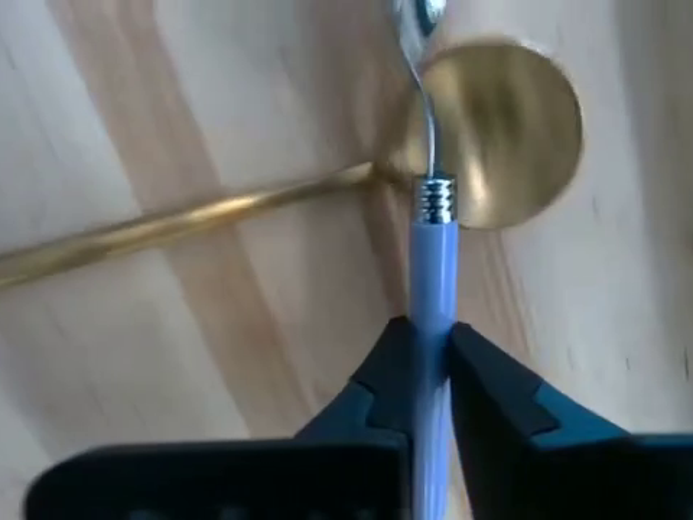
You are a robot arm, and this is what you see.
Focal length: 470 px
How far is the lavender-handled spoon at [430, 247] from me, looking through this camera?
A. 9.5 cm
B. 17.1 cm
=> A
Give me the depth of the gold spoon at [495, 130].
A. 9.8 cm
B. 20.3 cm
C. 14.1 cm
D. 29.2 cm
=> A
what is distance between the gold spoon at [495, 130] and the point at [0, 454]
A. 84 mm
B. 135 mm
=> B
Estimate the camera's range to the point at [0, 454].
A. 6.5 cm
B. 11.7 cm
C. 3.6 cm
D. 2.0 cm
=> B
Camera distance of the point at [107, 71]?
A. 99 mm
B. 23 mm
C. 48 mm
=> A
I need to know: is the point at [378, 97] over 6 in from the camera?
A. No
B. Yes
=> A
